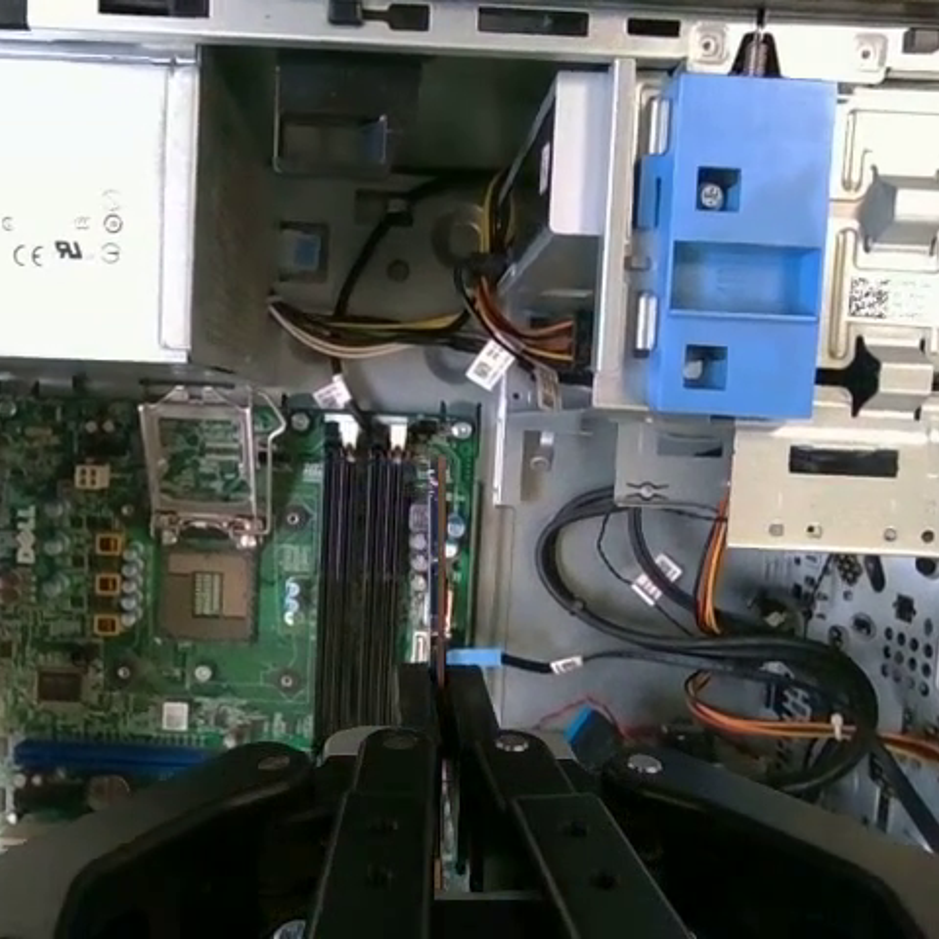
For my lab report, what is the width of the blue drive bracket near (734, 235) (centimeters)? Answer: Somewhere near 4.5 cm.
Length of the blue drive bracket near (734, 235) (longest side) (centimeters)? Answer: It's 8.3 cm long.
